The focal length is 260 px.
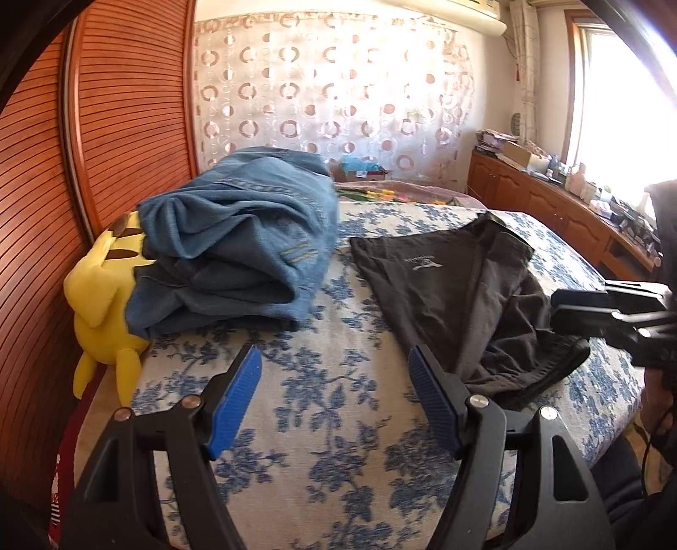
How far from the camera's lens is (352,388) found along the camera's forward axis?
0.174 metres

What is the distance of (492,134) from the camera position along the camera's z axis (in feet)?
5.342

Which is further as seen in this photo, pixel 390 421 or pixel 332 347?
pixel 332 347

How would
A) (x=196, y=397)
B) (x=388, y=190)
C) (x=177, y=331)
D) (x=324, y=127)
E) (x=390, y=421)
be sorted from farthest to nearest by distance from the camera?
(x=324, y=127), (x=388, y=190), (x=177, y=331), (x=390, y=421), (x=196, y=397)

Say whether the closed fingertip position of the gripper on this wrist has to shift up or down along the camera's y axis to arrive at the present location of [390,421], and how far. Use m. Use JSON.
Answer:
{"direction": "down", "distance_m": 0.059}

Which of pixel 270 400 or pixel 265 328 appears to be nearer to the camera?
pixel 270 400

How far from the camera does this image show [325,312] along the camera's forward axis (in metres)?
0.234

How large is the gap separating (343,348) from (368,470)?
3.90 inches

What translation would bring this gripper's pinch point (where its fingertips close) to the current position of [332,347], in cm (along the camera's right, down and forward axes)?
(-0.3, 1.8, 7.3)

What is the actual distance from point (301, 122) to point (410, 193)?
3.574 feet

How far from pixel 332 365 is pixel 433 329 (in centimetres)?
8.8

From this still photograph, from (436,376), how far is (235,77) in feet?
7.276

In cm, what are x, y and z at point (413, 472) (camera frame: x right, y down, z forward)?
(4.6, 11.7, 12.3)

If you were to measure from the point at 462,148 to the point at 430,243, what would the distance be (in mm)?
2152

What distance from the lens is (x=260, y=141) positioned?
70.00 inches

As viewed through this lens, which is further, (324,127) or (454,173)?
(454,173)

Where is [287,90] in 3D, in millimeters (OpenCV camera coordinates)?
(-370, -1428, 1551)

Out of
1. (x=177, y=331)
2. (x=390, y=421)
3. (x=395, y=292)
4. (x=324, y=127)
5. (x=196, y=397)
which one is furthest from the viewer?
(x=324, y=127)

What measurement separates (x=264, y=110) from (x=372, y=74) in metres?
0.871

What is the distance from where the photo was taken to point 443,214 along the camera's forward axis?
435 millimetres

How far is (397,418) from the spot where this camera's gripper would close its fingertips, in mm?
75

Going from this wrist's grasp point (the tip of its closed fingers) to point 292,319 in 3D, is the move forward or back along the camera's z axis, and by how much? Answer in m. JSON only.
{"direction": "forward", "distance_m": 0.057}

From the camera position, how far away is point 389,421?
153mm

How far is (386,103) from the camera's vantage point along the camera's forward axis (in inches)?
65.93

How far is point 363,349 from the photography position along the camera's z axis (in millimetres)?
202

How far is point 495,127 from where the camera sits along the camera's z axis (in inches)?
69.39

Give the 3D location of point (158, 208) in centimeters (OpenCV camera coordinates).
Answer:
(-11.5, -4.7, 13.5)
